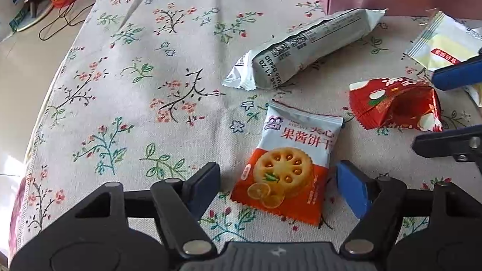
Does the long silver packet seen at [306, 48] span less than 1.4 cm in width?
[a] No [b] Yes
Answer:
a
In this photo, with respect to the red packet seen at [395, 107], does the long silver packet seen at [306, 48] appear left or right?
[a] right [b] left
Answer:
b
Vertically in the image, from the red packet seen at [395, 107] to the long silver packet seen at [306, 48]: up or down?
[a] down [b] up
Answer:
b
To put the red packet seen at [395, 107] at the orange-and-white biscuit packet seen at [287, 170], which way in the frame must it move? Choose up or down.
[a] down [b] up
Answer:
a
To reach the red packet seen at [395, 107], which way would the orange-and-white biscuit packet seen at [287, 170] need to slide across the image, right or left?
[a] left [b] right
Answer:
b
